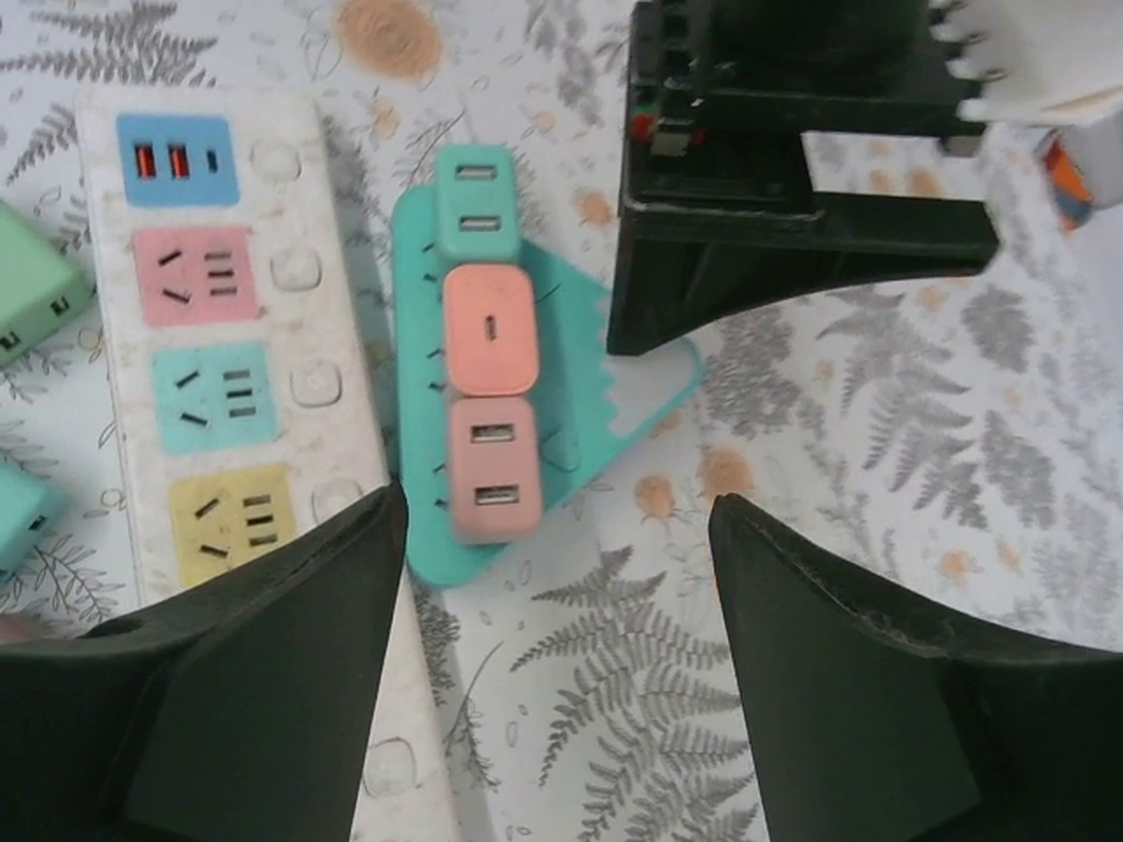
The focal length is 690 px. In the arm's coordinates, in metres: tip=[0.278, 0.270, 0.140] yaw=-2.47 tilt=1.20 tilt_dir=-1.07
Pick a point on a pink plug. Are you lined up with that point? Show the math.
Pink plug: at (488, 463)
Going straight down, the gripper lands at: (475, 539)
Error right in the picture ≈ 0.000 m
Error up in the picture ≈ 0.021 m
Picture right, in the arm's axes = (cos(yaw), sin(yaw)) = (cos(-2.47), sin(-2.47)) = (-0.783, -0.622)
Picture up, in the arm's axes = (-sin(yaw), cos(yaw)) = (0.622, -0.783)
Move = error right · picture right + error up · picture up = 0.000 · (-0.783, -0.622) + 0.021 · (0.622, -0.783) = (0.013, -0.016) m
Goal = tip + move = (0.278, 0.270) + (0.013, -0.016) = (0.291, 0.254) m
Length of the move = √(0.013² + (-0.016)²) = 0.021 m
Lined up (within 0.02 m)? 0.021 ≥ 0.02, so no
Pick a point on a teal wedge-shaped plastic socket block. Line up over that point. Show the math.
Teal wedge-shaped plastic socket block: at (641, 376)
Going straight down, the gripper lands at: (475, 539)
Error right in the picture ≈ 0.066 m
Error up in the picture ≈ 0.067 m
Picture right, in the arm's axes = (cos(yaw), sin(yaw)) = (cos(-2.47), sin(-2.47)) = (-0.783, -0.622)
Picture up, in the arm's axes = (-sin(yaw), cos(yaw)) = (0.622, -0.783)
Move = error right · picture right + error up · picture up = 0.066 · (-0.783, -0.622) + 0.067 · (0.622, -0.783) = (-0.010, -0.094) m
Goal = tip + move = (0.278, 0.270) + (-0.010, -0.094) = (0.268, 0.176) m
Length of the move = √((-0.010)² + (-0.094)²) = 0.095 m
Lined up to begin with (within 0.02 m)? 0.095 ≥ 0.02, so no
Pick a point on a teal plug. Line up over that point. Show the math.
Teal plug: at (476, 185)
Going straight down, the gripper lands at: (475, 539)
Error right in the picture ≈ -0.010 m
Error up in the picture ≈ 0.110 m
Picture right, in the arm's axes = (cos(yaw), sin(yaw)) = (cos(-2.47), sin(-2.47)) = (-0.783, -0.622)
Picture up, in the arm's axes = (-sin(yaw), cos(yaw)) = (0.622, -0.783)
Move = error right · picture right + error up · picture up = -0.010 · (-0.783, -0.622) + 0.110 · (0.622, -0.783) = (0.076, -0.080) m
Goal = tip + move = (0.278, 0.270) + (0.076, -0.080) = (0.354, 0.190) m
Length of the move = √(0.076² + (-0.080)²) = 0.110 m
Lined up to begin with (within 0.02 m)? 0.110 ≥ 0.02, so no
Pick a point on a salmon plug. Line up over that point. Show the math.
Salmon plug: at (488, 332)
Going straight down, the gripper lands at: (475, 539)
Error right in the picture ≈ -0.003 m
Error up in the picture ≈ 0.061 m
Picture right, in the arm's axes = (cos(yaw), sin(yaw)) = (cos(-2.47), sin(-2.47)) = (-0.783, -0.622)
Picture up, in the arm's axes = (-sin(yaw), cos(yaw)) = (0.622, -0.783)
Move = error right · picture right + error up · picture up = -0.003 · (-0.783, -0.622) + 0.061 · (0.622, -0.783) = (0.040, -0.046) m
Goal = tip + move = (0.278, 0.270) + (0.040, -0.046) = (0.318, 0.224) m
Length of the move = √(0.040² + (-0.046)²) = 0.061 m
Lined up to begin with (within 0.02 m)? 0.061 ≥ 0.02, so no
